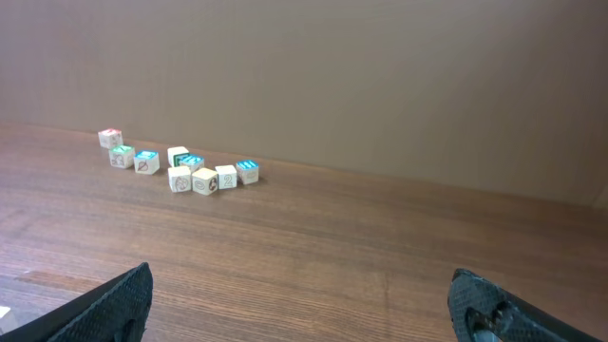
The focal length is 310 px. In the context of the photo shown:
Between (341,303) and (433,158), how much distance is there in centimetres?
39.8

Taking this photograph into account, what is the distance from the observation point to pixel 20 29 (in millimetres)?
598

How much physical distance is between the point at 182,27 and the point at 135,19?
92 mm

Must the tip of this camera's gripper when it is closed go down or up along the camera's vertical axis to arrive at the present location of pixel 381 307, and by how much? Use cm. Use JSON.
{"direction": "down", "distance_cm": 11.0}

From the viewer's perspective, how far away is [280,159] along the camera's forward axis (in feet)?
2.128

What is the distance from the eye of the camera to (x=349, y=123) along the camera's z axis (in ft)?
1.969

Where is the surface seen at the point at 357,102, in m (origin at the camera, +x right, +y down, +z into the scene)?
(0.107, -0.128, 0.582)

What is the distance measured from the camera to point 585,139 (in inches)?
22.18

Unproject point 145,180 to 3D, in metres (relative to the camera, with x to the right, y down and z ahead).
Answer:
(-0.258, 0.018, 0.510)

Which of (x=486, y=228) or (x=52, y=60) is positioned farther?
(x=52, y=60)

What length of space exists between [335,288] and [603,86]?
585 mm

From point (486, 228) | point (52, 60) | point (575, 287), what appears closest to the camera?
point (575, 287)

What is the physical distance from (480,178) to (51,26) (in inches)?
35.07

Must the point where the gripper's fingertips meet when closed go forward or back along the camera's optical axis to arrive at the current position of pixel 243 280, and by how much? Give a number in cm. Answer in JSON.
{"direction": "forward", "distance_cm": 24.2}

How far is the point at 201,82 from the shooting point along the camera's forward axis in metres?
0.600

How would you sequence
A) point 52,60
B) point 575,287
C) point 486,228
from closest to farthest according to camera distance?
point 575,287 < point 486,228 < point 52,60

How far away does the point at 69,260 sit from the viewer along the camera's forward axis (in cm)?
33.4

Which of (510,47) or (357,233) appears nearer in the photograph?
(357,233)

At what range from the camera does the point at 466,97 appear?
55.7 centimetres

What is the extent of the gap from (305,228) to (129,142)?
1.456 feet

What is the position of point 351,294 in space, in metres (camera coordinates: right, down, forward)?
(0.056, 0.136, 0.337)

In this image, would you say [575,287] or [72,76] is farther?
[72,76]

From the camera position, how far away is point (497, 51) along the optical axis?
0.522 meters

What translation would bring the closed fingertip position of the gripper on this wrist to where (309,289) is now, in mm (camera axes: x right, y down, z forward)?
(9, 95, 241)

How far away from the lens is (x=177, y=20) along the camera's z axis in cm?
55.7

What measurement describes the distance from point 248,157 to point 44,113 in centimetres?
46.5

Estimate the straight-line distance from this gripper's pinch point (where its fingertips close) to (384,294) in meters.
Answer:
0.283
